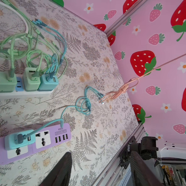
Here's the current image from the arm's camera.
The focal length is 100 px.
Question: Identify the one nearer the gripper fingertips: the white power strip @ column 4, row 94 or the purple power strip @ column 47, row 141.
A) the purple power strip
B) the white power strip
Answer: A

